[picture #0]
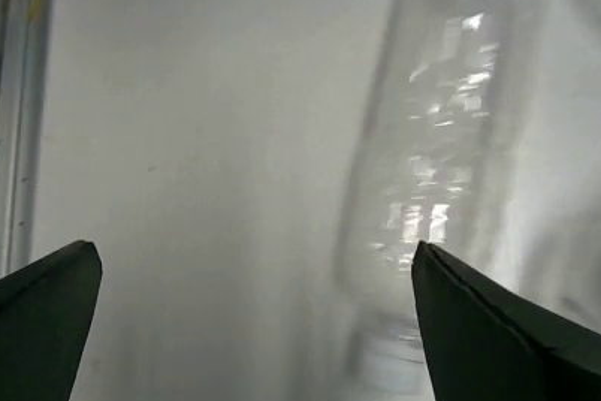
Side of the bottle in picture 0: right.
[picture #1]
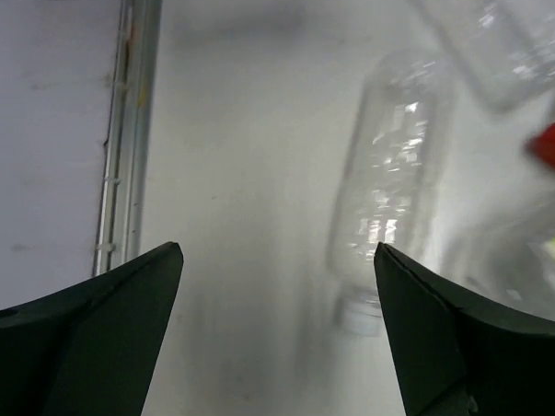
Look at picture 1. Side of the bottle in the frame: right.
